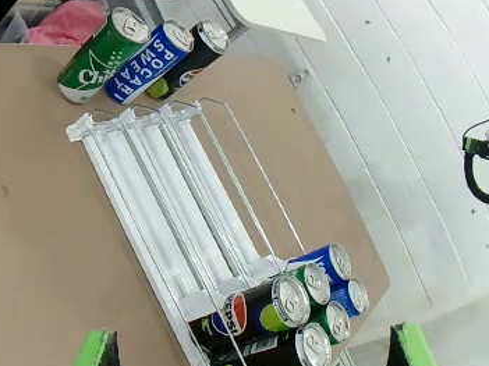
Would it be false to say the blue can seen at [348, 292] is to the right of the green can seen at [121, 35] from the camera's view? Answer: no
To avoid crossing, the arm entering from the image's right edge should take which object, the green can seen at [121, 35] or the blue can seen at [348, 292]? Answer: the blue can
